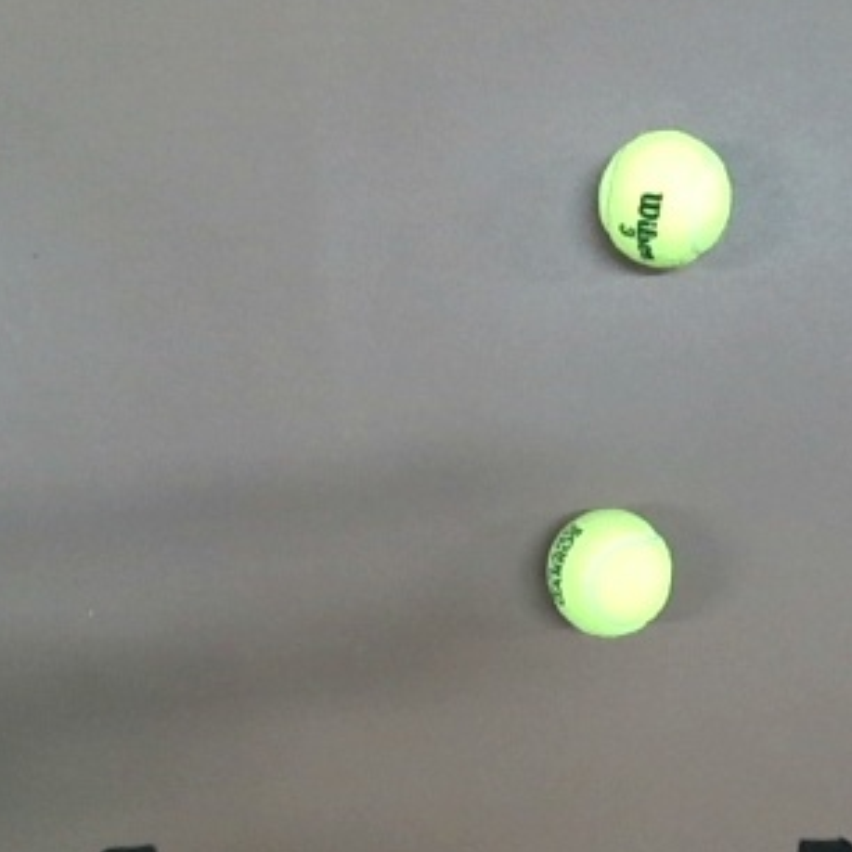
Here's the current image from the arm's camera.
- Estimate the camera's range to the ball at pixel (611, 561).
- 55.1 cm
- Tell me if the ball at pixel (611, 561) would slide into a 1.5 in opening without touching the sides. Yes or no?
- no
